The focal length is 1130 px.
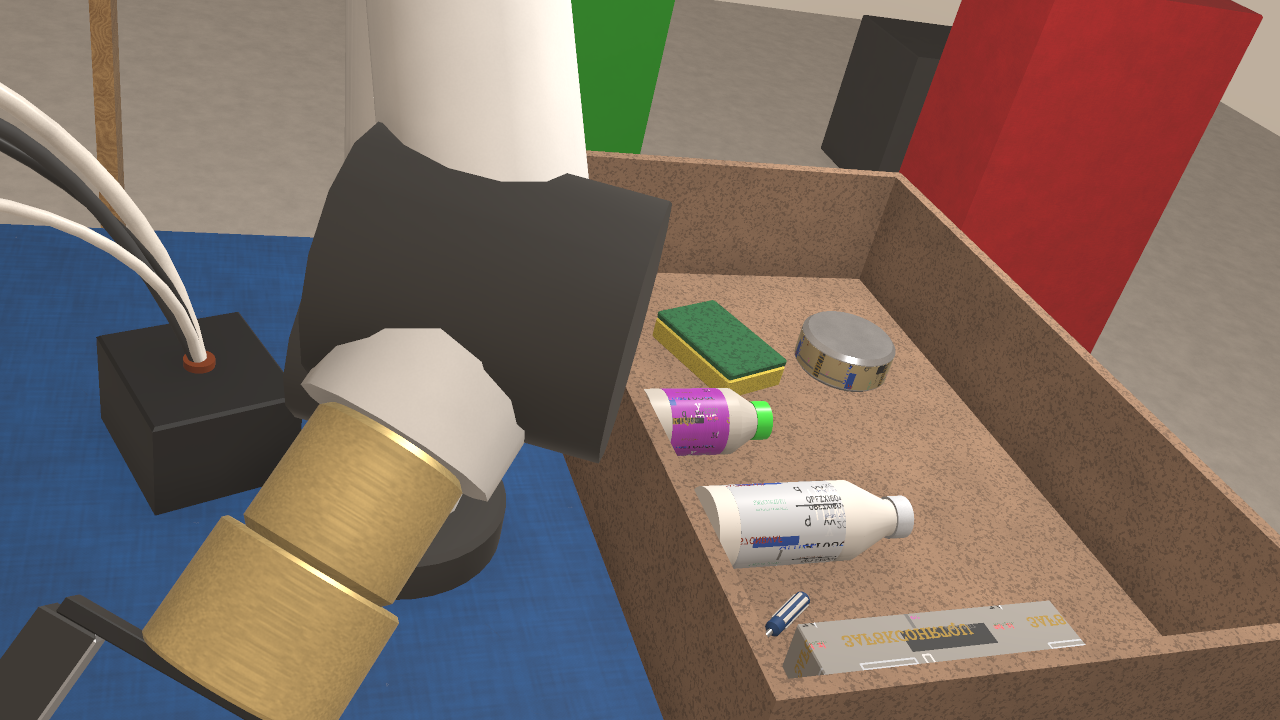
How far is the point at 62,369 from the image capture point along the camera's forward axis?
79.8cm

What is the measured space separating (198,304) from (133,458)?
215 millimetres

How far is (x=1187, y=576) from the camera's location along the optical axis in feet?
2.575

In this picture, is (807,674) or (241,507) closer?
(807,674)

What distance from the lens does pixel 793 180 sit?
1.081 m

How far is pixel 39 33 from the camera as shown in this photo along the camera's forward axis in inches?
140.56

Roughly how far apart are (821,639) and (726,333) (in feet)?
1.340

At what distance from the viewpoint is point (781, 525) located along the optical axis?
2.440 feet

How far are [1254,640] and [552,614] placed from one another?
40.6 cm

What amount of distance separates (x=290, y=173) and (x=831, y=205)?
2.373 metres

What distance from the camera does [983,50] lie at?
8.399 ft

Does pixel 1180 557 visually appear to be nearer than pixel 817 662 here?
No

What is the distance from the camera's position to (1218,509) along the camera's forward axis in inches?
29.96

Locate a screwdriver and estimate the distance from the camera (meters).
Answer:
(787, 614), 0.728 meters

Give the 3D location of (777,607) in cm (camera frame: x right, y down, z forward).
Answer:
(9.1, 16.3, 74.7)

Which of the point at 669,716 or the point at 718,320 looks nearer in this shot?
the point at 669,716

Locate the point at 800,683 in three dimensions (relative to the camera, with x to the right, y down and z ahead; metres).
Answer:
(0.076, 0.154, 0.538)

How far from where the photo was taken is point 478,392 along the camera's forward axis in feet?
1.301

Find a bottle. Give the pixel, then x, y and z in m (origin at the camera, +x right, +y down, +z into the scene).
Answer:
(801, 521), at (0.107, 0.107, 0.749)
